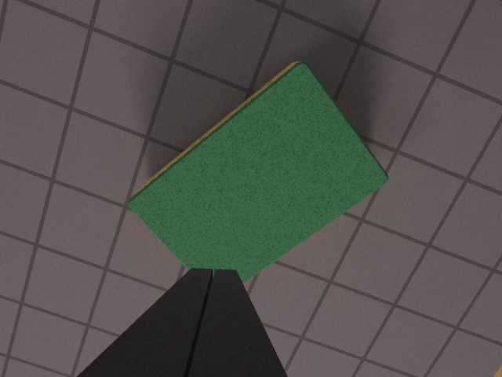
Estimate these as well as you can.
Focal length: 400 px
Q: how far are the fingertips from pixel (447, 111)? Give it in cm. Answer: 15.9 cm
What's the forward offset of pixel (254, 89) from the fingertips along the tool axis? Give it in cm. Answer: 10.8 cm
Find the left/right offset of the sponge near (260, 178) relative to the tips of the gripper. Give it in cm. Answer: right: 1.4 cm
